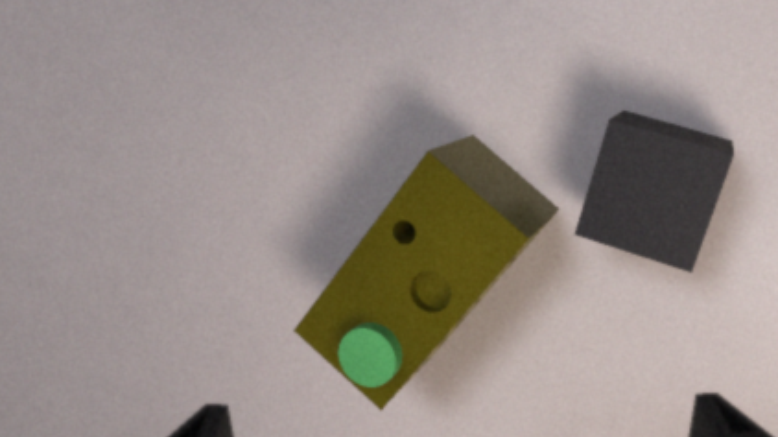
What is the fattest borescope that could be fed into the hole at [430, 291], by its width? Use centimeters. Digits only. 1.9
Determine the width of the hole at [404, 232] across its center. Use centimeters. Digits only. 1.1
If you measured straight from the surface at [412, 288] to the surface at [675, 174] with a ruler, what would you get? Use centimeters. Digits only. 12.1
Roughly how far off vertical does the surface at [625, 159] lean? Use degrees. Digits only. 90
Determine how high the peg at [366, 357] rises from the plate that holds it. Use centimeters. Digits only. 0.8
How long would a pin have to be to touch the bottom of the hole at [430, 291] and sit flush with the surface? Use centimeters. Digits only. 0.7
